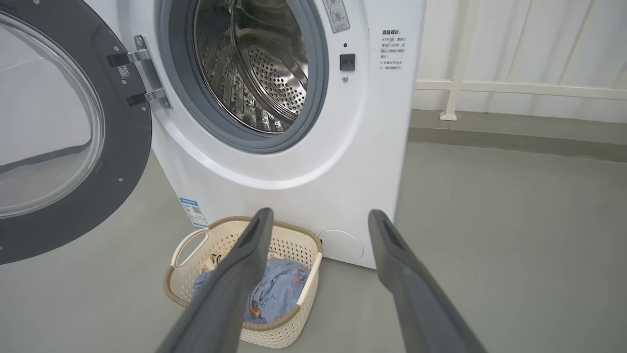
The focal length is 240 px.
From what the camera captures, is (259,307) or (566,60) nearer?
(259,307)

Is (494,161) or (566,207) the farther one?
(494,161)

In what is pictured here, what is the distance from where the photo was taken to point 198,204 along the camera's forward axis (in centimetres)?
66.3

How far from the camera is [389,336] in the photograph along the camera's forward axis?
1.473ft

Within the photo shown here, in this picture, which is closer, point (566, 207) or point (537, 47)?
point (566, 207)

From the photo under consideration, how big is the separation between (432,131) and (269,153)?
808 millimetres

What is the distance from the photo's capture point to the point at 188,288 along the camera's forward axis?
495 millimetres

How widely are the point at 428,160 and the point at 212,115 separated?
31.91 inches

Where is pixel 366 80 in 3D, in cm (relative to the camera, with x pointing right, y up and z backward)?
(7.7, 13.4, -33.9)

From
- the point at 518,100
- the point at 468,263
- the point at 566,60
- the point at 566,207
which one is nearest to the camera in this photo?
the point at 468,263

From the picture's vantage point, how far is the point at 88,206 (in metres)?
0.421

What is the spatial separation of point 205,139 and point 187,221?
381 millimetres

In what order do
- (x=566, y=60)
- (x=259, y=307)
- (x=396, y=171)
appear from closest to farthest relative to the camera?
1. (x=396, y=171)
2. (x=259, y=307)
3. (x=566, y=60)

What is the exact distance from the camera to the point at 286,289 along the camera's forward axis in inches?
18.63

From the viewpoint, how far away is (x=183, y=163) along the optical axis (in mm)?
582

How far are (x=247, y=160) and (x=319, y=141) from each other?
18.2 cm

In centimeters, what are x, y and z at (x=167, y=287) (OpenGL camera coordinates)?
(-26.0, -20.2, -43.1)

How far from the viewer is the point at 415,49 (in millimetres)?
288

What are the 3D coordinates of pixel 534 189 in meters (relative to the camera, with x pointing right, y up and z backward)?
(0.721, -0.043, -0.757)

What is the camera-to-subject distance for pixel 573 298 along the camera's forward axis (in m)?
0.459

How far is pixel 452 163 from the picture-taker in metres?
0.922

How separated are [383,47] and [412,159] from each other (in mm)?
750

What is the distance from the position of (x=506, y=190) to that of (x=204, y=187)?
35.83 inches
